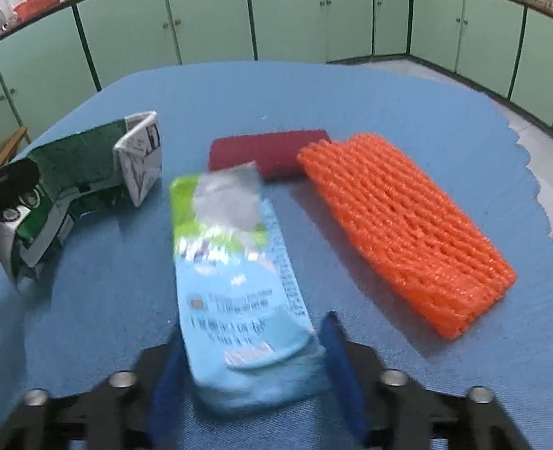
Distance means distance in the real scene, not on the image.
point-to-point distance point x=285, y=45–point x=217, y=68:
1496 millimetres
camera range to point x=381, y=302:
132 millimetres
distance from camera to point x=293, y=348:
106 millimetres
